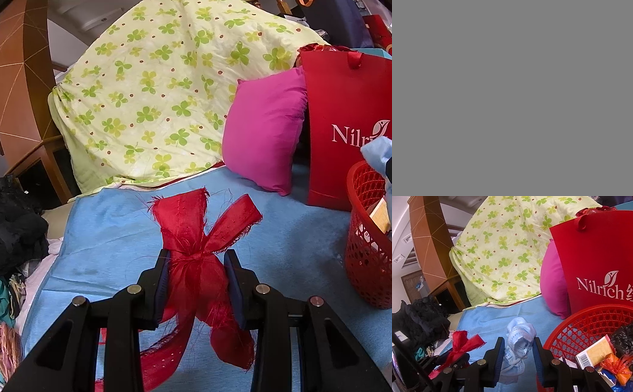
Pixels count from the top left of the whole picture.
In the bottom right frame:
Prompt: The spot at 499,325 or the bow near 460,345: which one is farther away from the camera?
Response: Probably the spot at 499,325.

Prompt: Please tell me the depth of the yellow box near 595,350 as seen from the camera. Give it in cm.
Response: Roughly 15.2 cm from the viewpoint.

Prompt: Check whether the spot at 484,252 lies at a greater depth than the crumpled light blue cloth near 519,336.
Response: yes

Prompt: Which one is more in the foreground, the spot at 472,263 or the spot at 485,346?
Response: Should be the spot at 485,346.

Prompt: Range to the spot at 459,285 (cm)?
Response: The spot at 459,285 sits about 118.5 cm away.

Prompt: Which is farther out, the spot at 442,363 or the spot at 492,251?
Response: The spot at 492,251 is further away.

